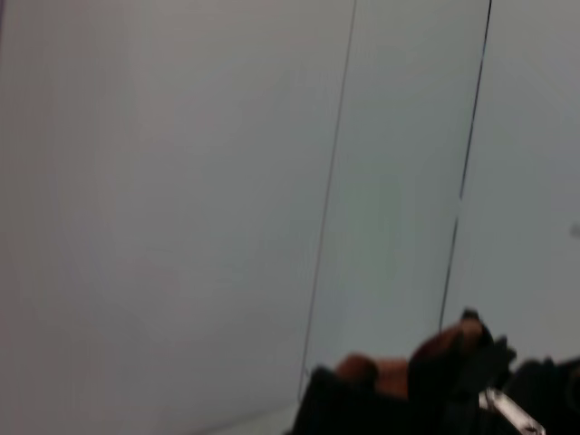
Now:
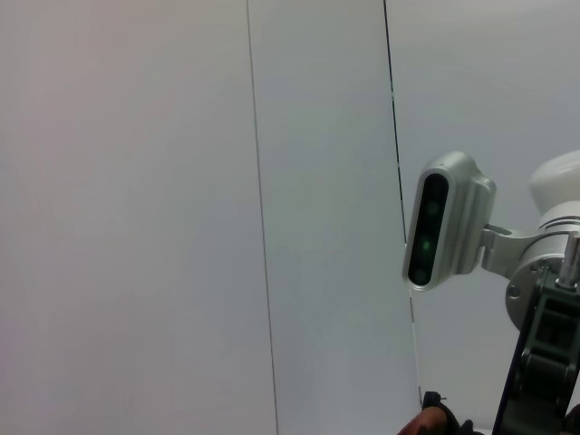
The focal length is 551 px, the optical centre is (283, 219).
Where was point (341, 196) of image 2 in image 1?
[411, 130]
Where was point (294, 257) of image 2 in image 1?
[354, 179]
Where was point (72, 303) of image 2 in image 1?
[159, 170]
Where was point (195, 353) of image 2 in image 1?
[251, 243]
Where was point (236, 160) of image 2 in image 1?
[322, 72]
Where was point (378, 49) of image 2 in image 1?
out of view
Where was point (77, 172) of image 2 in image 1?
[182, 51]
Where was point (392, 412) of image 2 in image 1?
[410, 343]
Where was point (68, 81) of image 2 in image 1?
out of view
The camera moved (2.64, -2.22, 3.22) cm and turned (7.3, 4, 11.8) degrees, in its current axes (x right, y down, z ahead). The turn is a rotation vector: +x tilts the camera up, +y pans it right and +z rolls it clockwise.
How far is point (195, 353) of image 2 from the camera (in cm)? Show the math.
Match in image 1: (251, 243)
Lens distortion: small
Corrected for the turn = (251, 243) rotated by (-7.3, -4, -11.8) degrees = (225, 324)
Parallax in x = 225 - 195 = 30 px
Pixels from centre = 225 - 283 = -58 px
Depth = (focal length * move right - pixels from centre * move ahead) / parallax = (551 * 2.64 - (-58) * 3.22) / 30 = (1454.64 - (-186.76)) / 30 = 1641.4 / 30 = 54.7 cm
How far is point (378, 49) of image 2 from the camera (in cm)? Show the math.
Match in image 1: out of view, so can't triangulate
Estimated depth ~ 93.2 cm
